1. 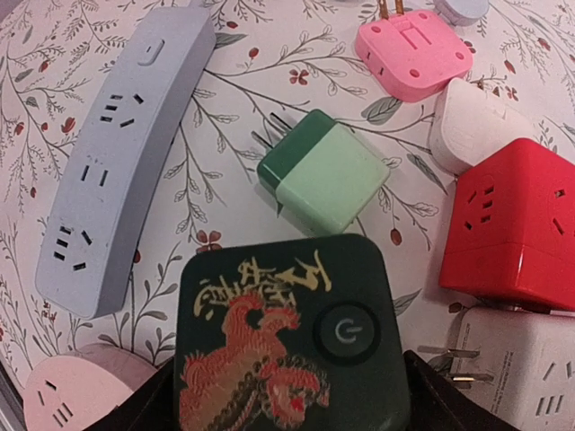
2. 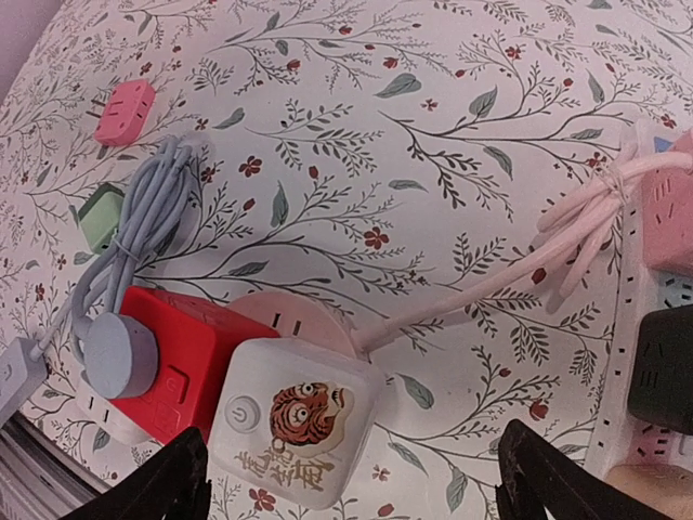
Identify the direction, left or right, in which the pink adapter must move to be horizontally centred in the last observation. left
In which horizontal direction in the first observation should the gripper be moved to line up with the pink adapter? right
